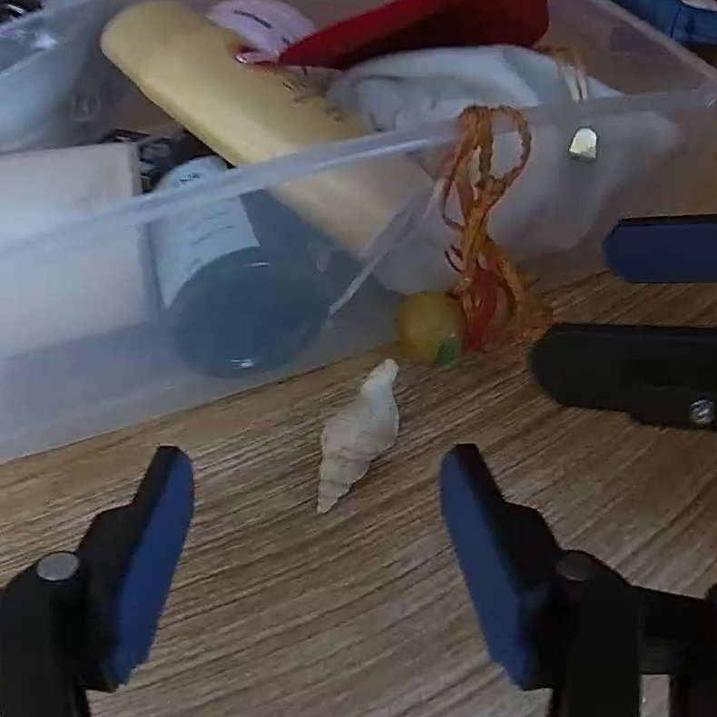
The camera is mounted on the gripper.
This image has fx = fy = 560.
Q: In photo terms, if a rope tied to the dark bottle at column 230, row 276 is pulled leftwards, does the dark bottle at column 230, row 276 move away from the centre or toward the centre?
A: Away from the centre.
Q: If the photo is flipped horizontally, on which side of the dark bottle at column 230, row 276 would the yellow bead at column 424, row 338 appear: left or right?
A: Left.
